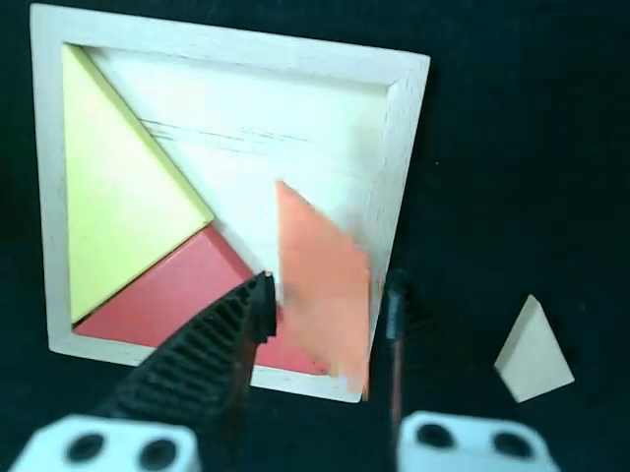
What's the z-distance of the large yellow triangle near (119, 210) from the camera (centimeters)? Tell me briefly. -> The large yellow triangle near (119, 210) sits 15.5 cm from the camera.
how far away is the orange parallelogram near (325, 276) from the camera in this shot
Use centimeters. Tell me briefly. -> The distance between the lens and the orange parallelogram near (325, 276) is 15.1 cm.
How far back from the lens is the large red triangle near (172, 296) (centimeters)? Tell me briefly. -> From the lens, the large red triangle near (172, 296) is about 15.9 cm away.
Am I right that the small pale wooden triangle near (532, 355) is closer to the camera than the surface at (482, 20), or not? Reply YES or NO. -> NO
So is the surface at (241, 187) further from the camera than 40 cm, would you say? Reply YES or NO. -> NO
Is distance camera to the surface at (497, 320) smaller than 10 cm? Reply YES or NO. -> NO
